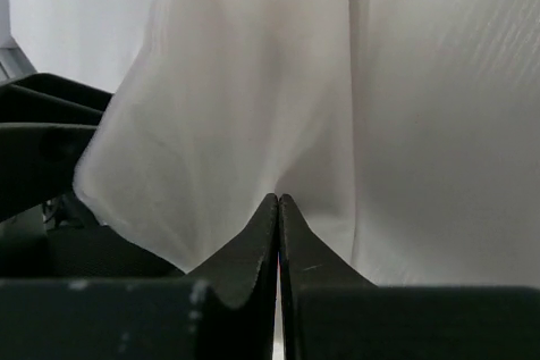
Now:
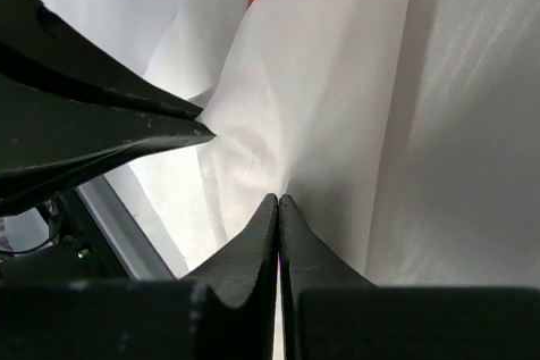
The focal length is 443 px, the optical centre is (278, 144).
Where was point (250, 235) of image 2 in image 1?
on the gripper
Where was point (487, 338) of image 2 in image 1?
on the gripper
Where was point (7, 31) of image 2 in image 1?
moved
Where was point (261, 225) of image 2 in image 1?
on the gripper
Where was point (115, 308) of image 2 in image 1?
on the gripper
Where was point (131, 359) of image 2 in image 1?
on the gripper
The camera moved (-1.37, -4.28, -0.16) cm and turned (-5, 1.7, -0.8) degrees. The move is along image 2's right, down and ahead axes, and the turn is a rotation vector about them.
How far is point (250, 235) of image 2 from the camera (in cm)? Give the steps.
In image 1: it moves with the camera, so can't triangulate
Depth by eye ≈ 10.4 cm
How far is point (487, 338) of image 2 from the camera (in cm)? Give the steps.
In image 1: it moves with the camera, so can't triangulate
Depth by eye ≈ 3.1 cm
